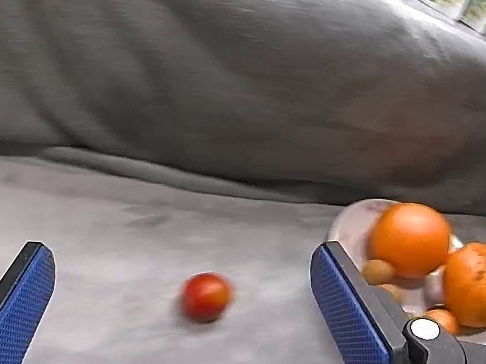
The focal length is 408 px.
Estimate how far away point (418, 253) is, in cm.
27.8
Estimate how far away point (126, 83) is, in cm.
29.1
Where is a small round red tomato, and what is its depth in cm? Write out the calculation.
Location: (206, 296)
Edge pixels: (179, 298), (233, 298)
Span in the image = 233 - 179 = 54 px
Real span ≈ 3.4 cm
Depth = focal length * real span / span in the image = 408 * 3.4 / 54 = 25.7 cm
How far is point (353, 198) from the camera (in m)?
0.378
